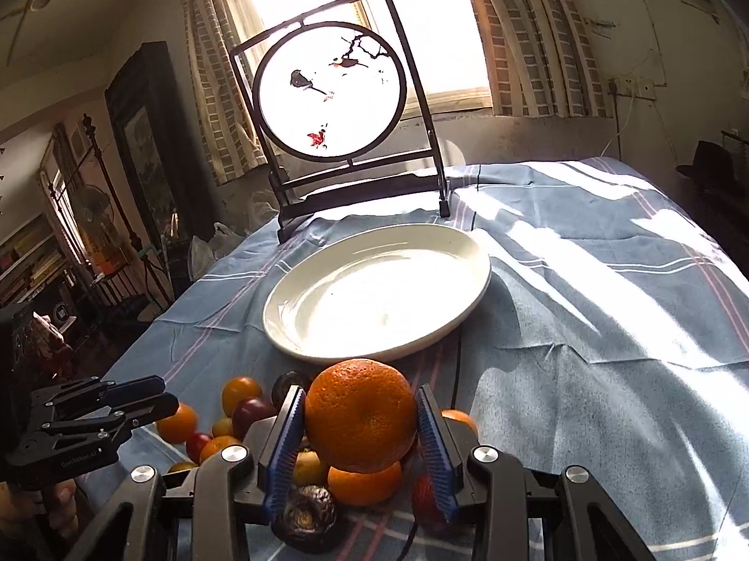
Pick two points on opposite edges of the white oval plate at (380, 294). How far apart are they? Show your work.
Physical span ≈ 24.3 cm
Edges: (267, 335), (488, 257)
Span in the image = √((488 - 267)² + (335 - 257)²) = 234 px
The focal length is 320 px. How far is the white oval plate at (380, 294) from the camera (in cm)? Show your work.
Depth = focal length · physical span / span in the image = 320 · 24.3 / 234 = 33.2 cm
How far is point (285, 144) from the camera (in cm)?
57.4
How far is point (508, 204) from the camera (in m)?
0.492
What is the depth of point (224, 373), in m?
0.338
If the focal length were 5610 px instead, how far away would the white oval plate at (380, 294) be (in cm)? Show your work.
Depth = focal length · physical span / span in the image = 5610 · 24.3 / 234 = 582.6 cm
